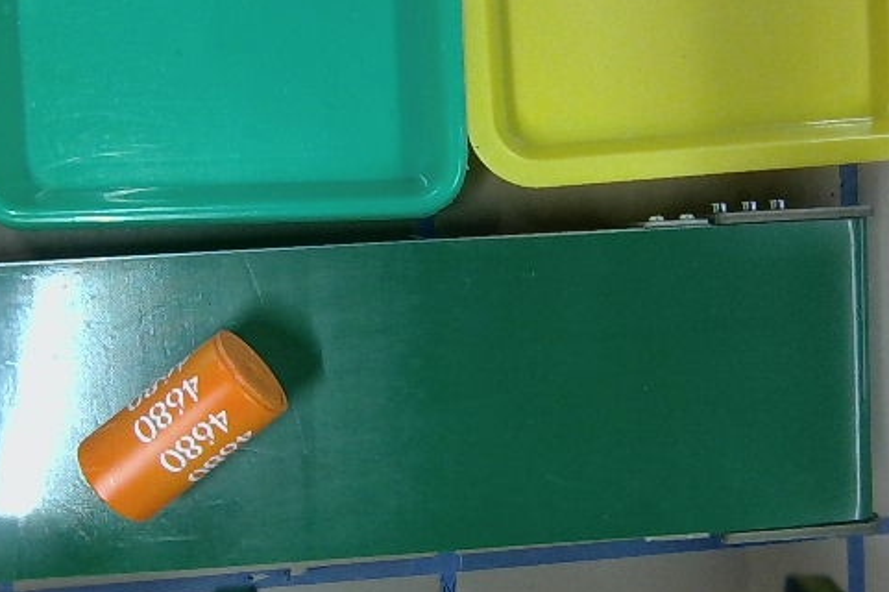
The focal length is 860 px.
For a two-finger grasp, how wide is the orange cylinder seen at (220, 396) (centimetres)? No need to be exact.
5

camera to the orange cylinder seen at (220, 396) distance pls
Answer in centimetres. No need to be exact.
37

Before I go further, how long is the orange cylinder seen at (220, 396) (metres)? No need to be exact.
0.09

